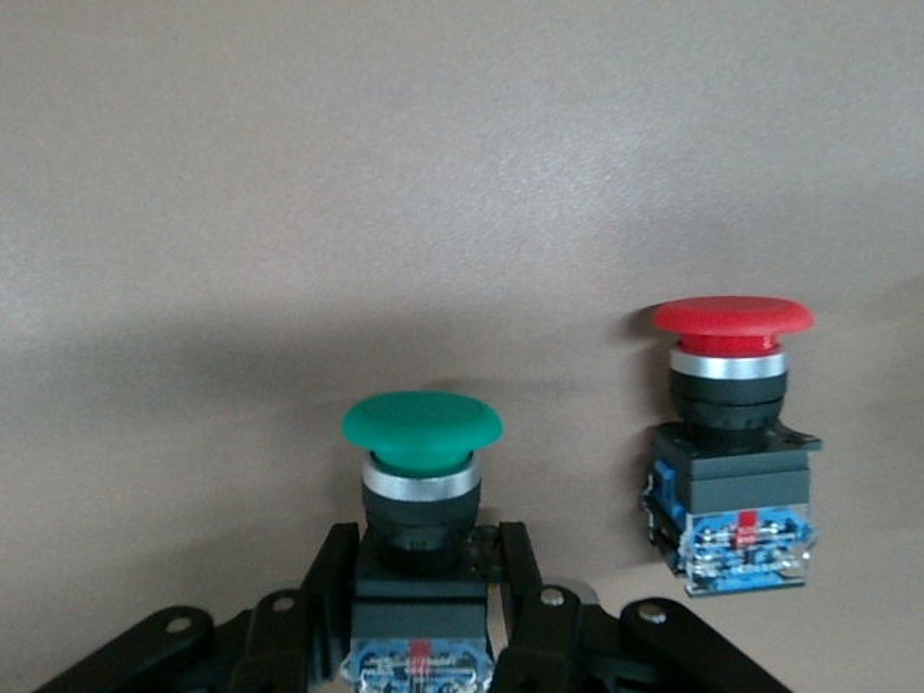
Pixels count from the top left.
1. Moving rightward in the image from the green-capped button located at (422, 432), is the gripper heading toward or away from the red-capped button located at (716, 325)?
toward
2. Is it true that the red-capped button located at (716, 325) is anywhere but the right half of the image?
no
